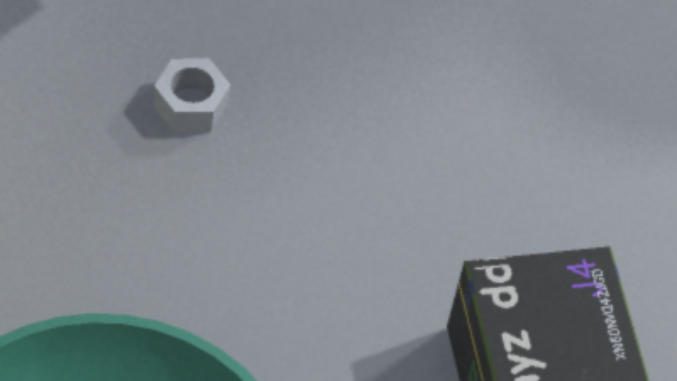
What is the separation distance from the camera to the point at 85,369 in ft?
2.13

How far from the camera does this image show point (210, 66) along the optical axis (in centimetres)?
71.1

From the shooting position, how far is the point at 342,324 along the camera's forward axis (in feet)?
2.22

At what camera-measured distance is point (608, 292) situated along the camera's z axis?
0.65m

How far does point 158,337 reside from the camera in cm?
64.6

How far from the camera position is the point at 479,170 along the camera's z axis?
712 millimetres
